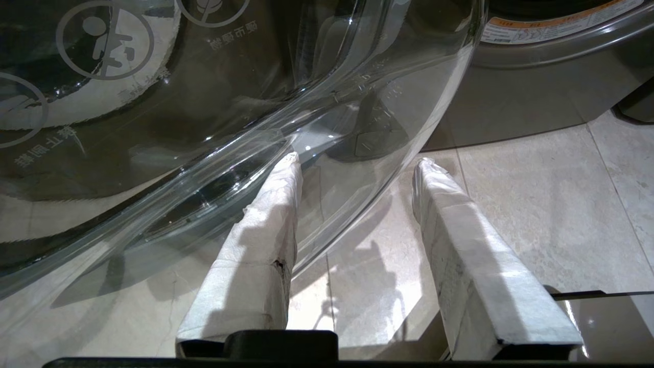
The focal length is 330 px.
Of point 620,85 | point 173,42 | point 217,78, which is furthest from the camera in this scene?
point 620,85

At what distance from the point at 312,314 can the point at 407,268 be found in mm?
218

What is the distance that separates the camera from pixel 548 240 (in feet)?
2.310

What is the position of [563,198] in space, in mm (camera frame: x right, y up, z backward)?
(528, -28, -736)

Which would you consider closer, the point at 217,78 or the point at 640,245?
the point at 217,78

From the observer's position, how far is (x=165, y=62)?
422 millimetres

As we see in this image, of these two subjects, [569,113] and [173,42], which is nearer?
[173,42]

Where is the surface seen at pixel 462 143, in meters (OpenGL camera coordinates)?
(0.310, 0.098, -0.765)

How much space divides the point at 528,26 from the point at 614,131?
502 millimetres

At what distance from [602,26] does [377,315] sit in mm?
618

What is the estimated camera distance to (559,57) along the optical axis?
521 mm

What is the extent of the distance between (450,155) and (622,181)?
1.263 ft

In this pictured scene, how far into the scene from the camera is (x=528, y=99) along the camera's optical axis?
2.050 ft

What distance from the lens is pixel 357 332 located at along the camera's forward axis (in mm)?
655

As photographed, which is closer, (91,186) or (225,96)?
(225,96)

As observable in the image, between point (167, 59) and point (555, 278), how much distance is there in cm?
80.4

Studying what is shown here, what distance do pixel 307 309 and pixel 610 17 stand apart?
712mm

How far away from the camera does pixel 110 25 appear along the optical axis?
356 mm

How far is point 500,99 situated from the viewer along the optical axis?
60.9 cm

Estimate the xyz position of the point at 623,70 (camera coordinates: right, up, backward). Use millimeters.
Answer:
(532, 209, -591)

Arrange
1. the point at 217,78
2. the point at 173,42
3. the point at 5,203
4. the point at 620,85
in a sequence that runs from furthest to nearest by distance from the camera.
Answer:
1. the point at 5,203
2. the point at 620,85
3. the point at 217,78
4. the point at 173,42

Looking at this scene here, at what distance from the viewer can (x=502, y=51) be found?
512 mm

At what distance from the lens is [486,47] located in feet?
1.657
